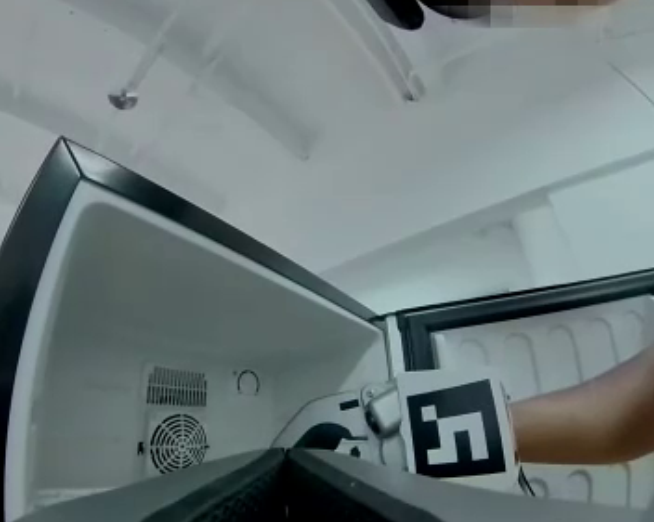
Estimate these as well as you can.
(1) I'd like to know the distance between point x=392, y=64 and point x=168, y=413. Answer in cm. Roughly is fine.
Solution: Just about 318 centimetres.
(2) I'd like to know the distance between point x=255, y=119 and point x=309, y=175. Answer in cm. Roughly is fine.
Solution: Just about 88 centimetres.
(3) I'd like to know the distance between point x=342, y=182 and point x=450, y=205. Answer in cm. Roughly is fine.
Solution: Just about 118 centimetres.
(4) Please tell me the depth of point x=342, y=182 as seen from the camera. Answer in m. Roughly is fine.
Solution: Approximately 3.03 metres.
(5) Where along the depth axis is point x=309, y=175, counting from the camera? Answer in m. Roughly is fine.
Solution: It's 3.34 metres away.
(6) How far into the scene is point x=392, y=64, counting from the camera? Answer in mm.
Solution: The camera is 2529 millimetres from point x=392, y=64.
